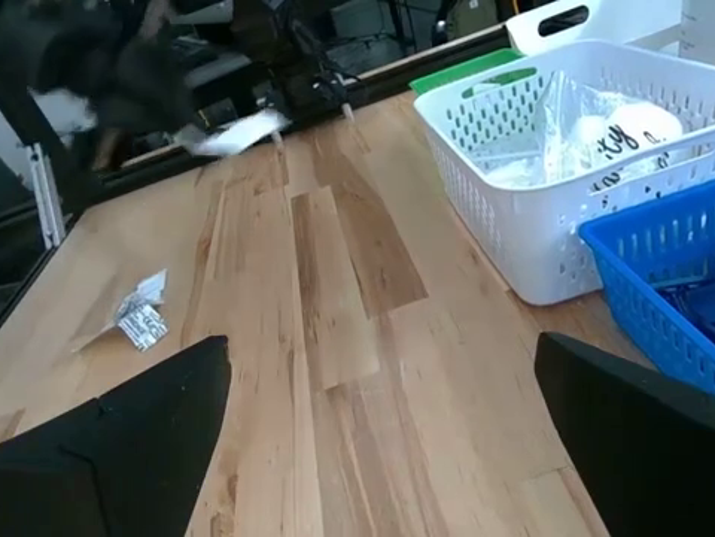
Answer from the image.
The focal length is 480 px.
Prompt: Next, the distance between the surface at <195, 340> and the surface at <113, 436>. In inches, please. Format: JSON
Response: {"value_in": 12.4}

Prompt: Next, the distance between the surface at <618, 300> and the surface at <32, 418>. In inches, please. Format: JSON
Response: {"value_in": 15.5}

Prompt: Next, the distance between the surface at <219, 248> and the surface at <259, 294>. In inches, please. Format: JSON
Response: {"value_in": 4.4}

Prompt: Depth reading at the surface at <219, 248>, in inches? Format: JSON
Response: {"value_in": 18.6}

Prompt: How far from the camera would you say the surface at <618, 300> is, in inches? Format: JSON
Response: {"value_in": 9.4}

Prompt: Estimate the extra distance from the camera to the surface at <195, 340> compared with the surface at <113, 436>. In inches, please. Format: JSON
Response: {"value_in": 11.8}

Prompt: Measured from the camera, is the surface at <604, 507> farther than the surface at <32, 418>? Format: JSON
Response: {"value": false}

Prompt: What depth would a depth sensor at the camera report for the surface at <259, 294>, in inches? Format: JSON
Response: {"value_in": 15.2}

